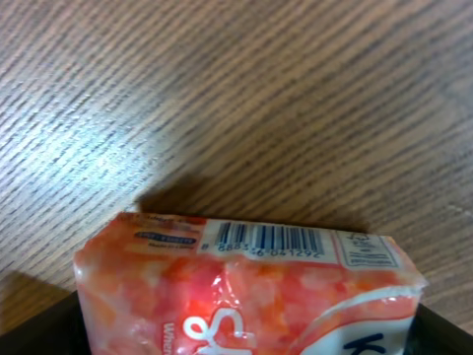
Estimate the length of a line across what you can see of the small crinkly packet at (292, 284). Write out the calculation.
Actual size ≈ 7.4 cm
Opposite edges: (77, 284), (425, 284)
Apparent size = 425 − 77 = 348 px
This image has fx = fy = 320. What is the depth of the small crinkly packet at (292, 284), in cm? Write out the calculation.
Distance = focal length × actual size / apparent size = 320 × 7.4 / 348 = 6.8 cm
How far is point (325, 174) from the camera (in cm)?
8.3
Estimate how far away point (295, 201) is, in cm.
8.7
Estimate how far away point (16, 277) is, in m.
0.11
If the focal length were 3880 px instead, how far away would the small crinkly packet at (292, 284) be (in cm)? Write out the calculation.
Distance = focal length × actual size / apparent size = 3880 × 7.4 / 348 = 82.5 cm
